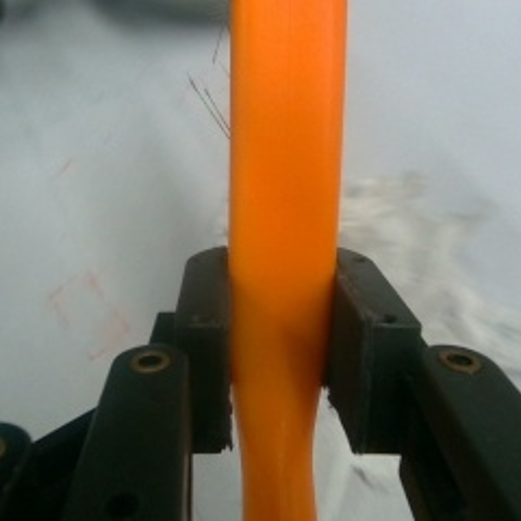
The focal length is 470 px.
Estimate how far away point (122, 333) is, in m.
0.236
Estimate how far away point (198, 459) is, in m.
0.208
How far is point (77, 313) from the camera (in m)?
0.243
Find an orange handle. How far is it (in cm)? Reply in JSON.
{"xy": [287, 33], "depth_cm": 8.1}
